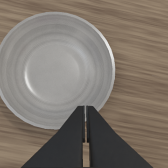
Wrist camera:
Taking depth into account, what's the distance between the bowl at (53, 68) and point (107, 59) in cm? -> Approx. 6.5 cm.
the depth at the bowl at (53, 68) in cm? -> Approx. 26.2 cm.
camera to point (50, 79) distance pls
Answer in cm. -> Approx. 26.0 cm.
